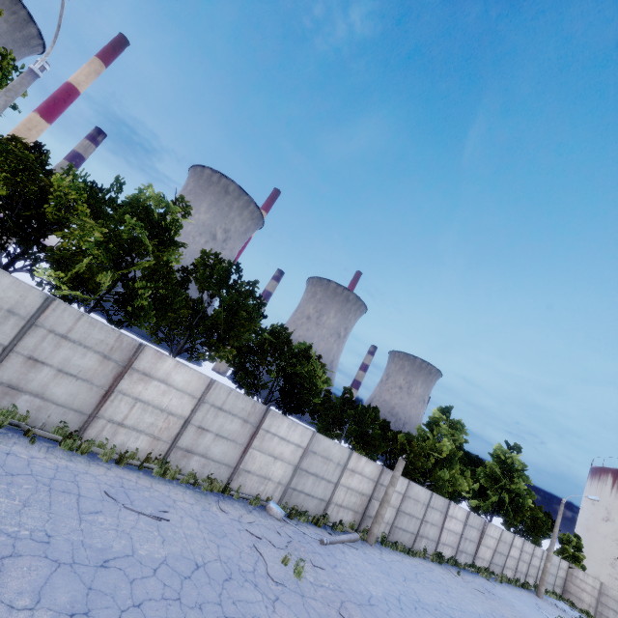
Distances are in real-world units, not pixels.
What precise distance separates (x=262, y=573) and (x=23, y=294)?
1081cm

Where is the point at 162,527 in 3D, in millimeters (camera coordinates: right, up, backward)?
(-3976, -5945, -8398)

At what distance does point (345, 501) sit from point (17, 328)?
54.1 feet

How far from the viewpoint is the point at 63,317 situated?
32.3 ft

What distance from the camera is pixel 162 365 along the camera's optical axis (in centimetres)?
1162

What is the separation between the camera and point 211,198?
78.3 meters

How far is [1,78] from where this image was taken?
39.2ft

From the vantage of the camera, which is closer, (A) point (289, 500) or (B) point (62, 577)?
(B) point (62, 577)

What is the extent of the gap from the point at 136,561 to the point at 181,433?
543 centimetres

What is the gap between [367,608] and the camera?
1012cm

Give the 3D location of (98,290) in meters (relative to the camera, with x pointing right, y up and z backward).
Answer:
(-9.61, 0.86, -14.13)

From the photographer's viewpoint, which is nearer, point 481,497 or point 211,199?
point 481,497

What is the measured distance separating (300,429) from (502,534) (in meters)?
24.8

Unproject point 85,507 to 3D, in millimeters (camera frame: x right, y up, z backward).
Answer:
(-5454, -4841, -7539)

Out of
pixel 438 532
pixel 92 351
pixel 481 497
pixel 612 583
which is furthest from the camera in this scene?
pixel 612 583

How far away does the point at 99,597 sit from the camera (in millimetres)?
5543

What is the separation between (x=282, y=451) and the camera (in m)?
14.6

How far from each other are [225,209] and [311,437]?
74.8 metres

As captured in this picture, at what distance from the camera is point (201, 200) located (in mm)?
77812

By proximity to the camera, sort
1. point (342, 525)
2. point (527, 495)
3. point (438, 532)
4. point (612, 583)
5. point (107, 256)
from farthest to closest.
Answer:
point (612, 583) → point (527, 495) → point (438, 532) → point (342, 525) → point (107, 256)

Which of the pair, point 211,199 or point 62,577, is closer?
point 62,577

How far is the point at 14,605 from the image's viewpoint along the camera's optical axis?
4684 millimetres

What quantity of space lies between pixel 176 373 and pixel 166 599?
273 inches
